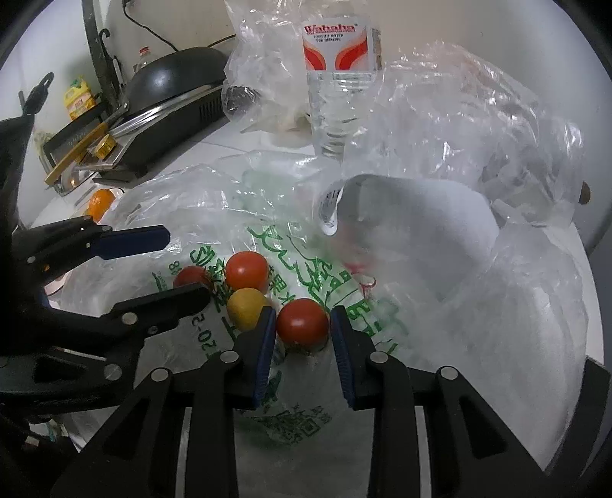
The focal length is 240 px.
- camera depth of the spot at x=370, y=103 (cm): 12.0
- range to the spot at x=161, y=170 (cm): 31.1
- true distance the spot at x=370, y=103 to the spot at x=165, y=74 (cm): 44.1
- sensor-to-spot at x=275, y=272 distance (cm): 15.4
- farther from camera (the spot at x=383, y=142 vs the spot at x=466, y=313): spot at x=383, y=142
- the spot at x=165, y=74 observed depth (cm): 30.3
